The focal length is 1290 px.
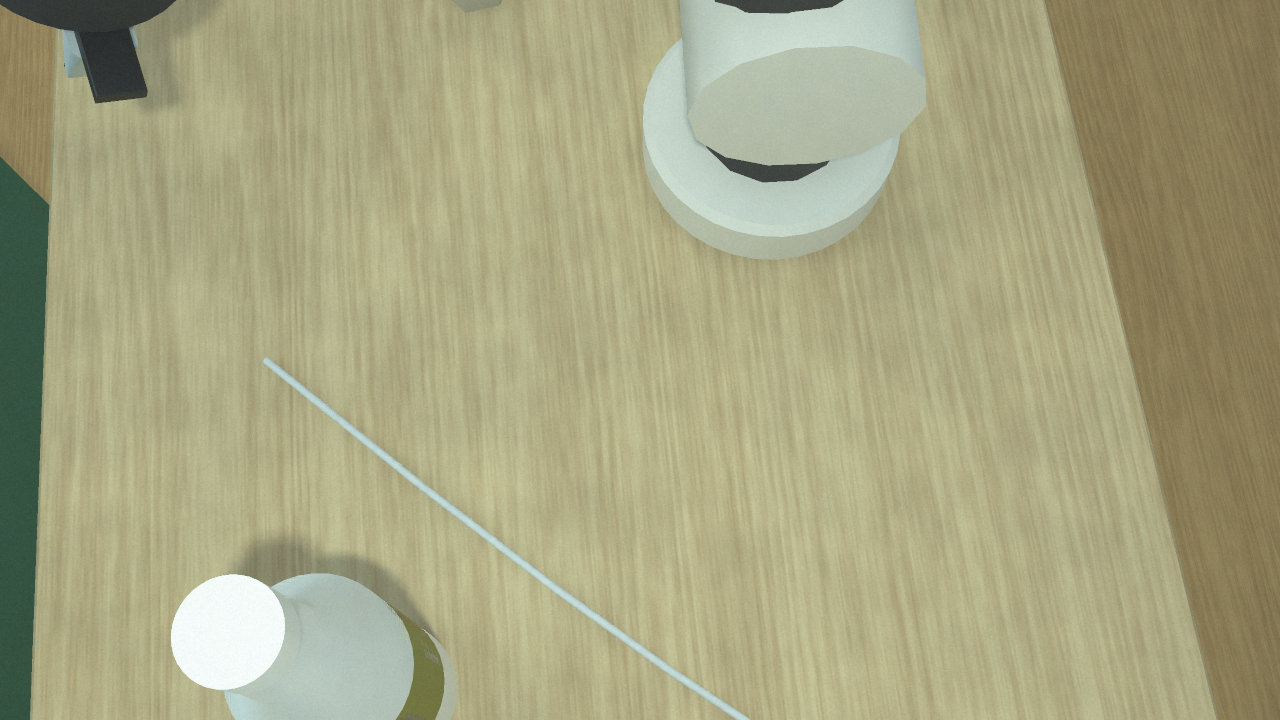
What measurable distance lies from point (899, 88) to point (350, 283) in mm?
279

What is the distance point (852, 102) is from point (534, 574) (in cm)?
24.5

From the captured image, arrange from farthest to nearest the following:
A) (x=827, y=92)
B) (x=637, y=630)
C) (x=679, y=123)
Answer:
1. (x=679, y=123)
2. (x=637, y=630)
3. (x=827, y=92)

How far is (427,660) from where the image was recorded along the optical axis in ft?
1.585

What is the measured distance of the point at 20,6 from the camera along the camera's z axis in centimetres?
42.6

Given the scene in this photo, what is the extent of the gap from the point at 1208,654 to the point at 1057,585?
77.2 cm

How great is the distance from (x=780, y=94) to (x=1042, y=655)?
27.2cm

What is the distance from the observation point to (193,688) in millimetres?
560

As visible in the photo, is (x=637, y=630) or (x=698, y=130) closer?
(x=698, y=130)

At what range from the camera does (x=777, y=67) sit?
1.552 ft

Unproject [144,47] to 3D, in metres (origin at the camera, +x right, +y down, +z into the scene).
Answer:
(-0.254, -0.160, 0.660)

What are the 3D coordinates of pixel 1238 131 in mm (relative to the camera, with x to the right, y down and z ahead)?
(656, -251, 1411)

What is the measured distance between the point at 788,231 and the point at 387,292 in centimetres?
19.3

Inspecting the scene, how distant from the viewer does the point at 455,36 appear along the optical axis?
2.174 feet

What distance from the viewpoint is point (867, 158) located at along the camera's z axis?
60.2 centimetres

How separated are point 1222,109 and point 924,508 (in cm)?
103.8

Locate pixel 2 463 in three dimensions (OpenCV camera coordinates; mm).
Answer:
(-529, 86, 1069)

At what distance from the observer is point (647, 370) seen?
23.86 inches

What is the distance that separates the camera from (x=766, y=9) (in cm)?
46.8

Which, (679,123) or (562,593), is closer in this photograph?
(562,593)

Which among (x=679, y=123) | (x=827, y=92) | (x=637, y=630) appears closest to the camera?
(x=827, y=92)

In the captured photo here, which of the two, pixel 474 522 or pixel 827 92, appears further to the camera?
pixel 474 522

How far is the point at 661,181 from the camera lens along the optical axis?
0.607 m
